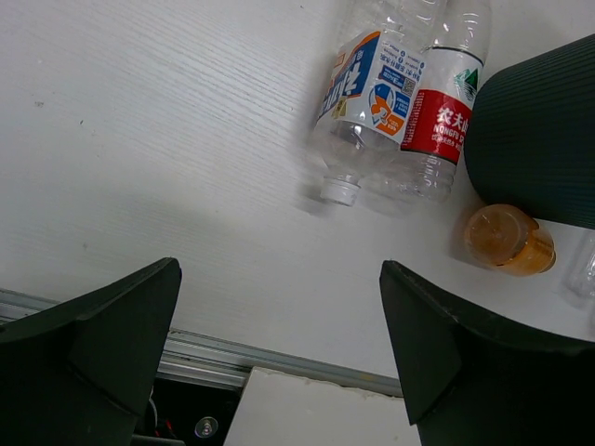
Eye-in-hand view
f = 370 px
**Identify the one closer to the camera: the surface at x=276, y=327 or the surface at x=557, y=263.**
surface at x=276, y=327

**From this vantage point, how far off is the surface at x=209, y=75 in cm?**
29.1

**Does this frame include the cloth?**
No

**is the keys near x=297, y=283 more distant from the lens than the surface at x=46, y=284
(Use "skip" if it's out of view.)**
skip

**Where in the image do you see the metal rail, and how far from the camera (in cm)? (Use "skip" if it's out of view.)**
x=215, y=357, 32.4 centimeters

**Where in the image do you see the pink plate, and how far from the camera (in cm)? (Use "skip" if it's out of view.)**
skip

